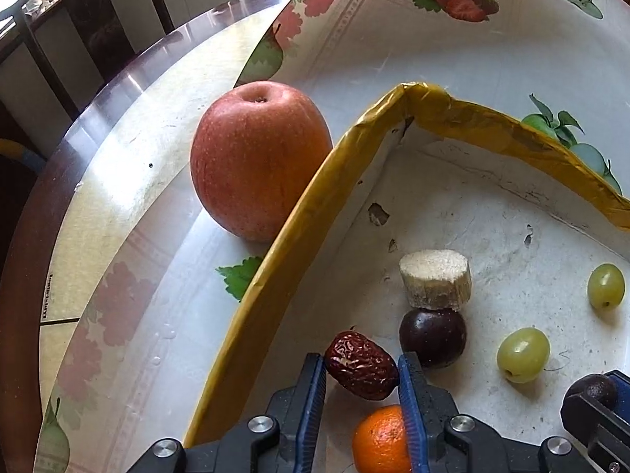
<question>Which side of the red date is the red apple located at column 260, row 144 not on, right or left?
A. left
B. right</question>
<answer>B.</answer>
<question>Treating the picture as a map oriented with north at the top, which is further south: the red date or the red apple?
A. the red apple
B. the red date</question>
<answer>B.</answer>
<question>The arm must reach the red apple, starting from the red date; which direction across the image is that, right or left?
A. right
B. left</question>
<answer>B.</answer>
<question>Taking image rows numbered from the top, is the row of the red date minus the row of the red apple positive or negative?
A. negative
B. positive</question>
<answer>B.</answer>
